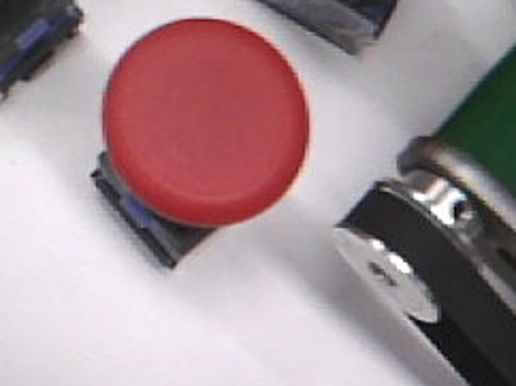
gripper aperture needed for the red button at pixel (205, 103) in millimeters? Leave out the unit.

37

